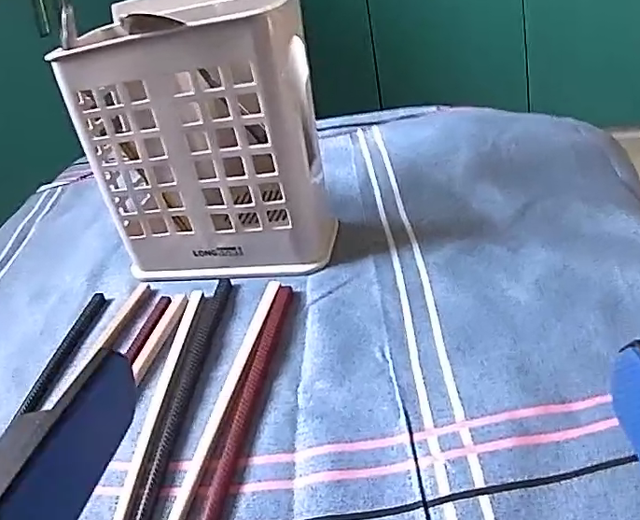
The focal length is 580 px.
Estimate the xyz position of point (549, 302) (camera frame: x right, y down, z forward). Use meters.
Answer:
(0.117, 0.024, 0.280)

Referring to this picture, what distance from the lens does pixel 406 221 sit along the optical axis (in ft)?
1.205

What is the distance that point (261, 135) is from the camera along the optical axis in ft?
0.975

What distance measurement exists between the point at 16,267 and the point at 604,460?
1.369ft

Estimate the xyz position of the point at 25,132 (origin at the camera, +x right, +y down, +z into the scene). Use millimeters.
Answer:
(-496, -196, 853)

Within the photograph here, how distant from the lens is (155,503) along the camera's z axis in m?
0.223

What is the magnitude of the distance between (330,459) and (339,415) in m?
0.025

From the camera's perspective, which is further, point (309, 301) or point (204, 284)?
point (204, 284)

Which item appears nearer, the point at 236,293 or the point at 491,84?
the point at 236,293

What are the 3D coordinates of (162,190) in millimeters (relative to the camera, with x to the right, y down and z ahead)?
(-93, -39, 328)

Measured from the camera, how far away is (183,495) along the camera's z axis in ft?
0.730

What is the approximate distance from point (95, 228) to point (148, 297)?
12.3 centimetres

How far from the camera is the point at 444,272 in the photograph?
0.318 metres

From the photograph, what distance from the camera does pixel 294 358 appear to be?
0.289m

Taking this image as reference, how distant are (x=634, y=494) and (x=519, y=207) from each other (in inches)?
8.42

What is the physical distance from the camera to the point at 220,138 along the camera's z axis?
0.988 ft

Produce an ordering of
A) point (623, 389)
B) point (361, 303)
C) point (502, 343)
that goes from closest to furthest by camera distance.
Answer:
point (623, 389)
point (502, 343)
point (361, 303)

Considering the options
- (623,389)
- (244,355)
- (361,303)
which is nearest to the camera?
(623,389)

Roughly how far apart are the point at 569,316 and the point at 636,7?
1.397 m

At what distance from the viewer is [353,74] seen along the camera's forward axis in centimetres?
156.1

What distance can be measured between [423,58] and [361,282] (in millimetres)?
1314

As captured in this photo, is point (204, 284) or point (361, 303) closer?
point (361, 303)

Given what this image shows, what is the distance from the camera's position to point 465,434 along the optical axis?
226mm
